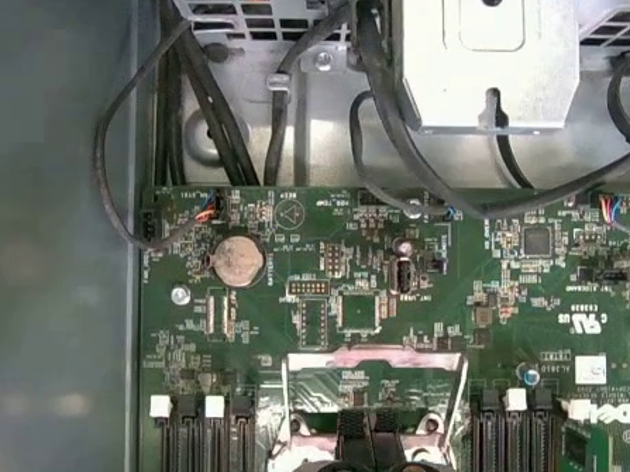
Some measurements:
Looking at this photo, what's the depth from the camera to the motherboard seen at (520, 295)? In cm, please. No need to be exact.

23

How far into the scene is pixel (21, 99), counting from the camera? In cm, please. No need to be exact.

14

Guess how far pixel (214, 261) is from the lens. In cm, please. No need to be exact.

22

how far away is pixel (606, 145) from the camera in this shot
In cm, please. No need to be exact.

24

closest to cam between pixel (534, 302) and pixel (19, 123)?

pixel (19, 123)

